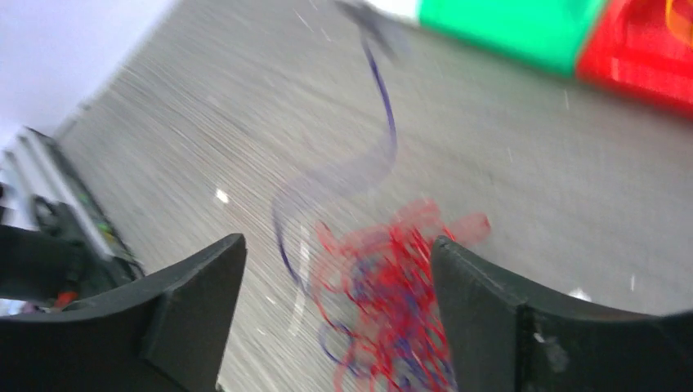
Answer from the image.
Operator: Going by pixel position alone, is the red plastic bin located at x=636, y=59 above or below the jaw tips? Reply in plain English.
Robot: The red plastic bin located at x=636, y=59 appears above the jaw tips in the photo.
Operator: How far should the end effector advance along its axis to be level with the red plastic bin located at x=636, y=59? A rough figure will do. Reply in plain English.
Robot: Along the gripper's pointing direction, the red plastic bin located at x=636, y=59 lies ahead of the fingertips by 10 cm.
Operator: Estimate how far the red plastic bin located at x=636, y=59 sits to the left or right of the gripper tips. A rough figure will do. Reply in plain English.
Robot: The left/right displacement of the red plastic bin located at x=636, y=59 relative to the tool tip is 16 cm right.
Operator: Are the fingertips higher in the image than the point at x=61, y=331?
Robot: Yes.
